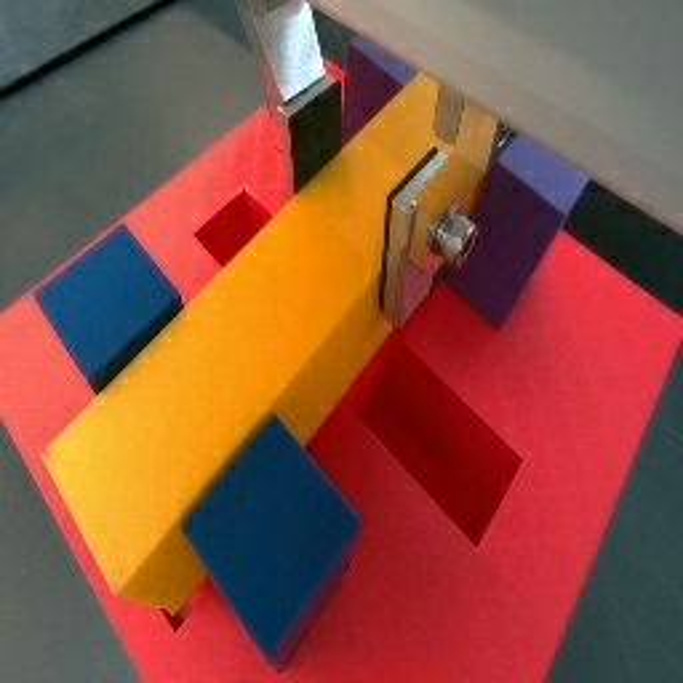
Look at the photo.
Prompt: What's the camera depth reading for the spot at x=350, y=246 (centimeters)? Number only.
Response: 12.9

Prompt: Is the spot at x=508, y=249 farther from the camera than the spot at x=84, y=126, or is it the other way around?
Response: spot at x=84, y=126

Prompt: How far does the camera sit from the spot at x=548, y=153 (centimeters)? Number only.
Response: 15.4

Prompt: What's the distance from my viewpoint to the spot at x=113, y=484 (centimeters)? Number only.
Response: 9.9

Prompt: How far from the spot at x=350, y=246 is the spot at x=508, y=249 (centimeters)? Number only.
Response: 7.2

